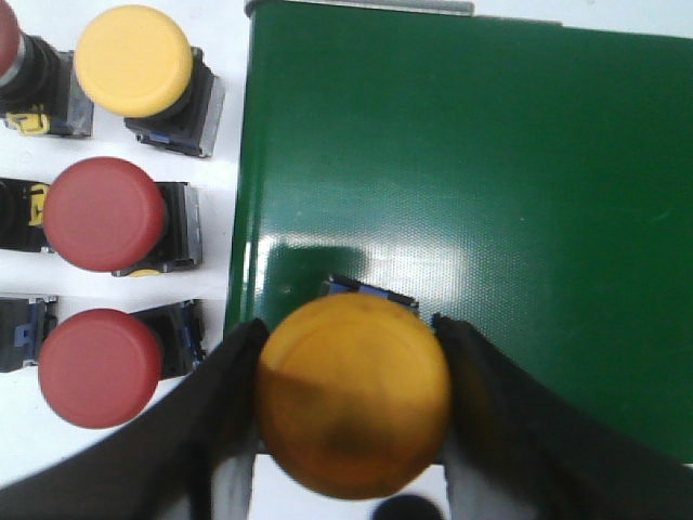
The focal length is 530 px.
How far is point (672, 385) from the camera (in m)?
0.183
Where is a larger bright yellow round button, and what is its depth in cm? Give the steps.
Pixel: (133, 54)
Opposite edges: (75, 61), (192, 61)
Span in pixels = 192 − 75 = 117 px
Physical span ≈ 3.8 cm
Depth = focal length × physical span / span in pixels = 530 × 3.8 / 117 = 17.2 cm
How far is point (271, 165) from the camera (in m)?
0.183
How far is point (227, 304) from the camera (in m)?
0.185
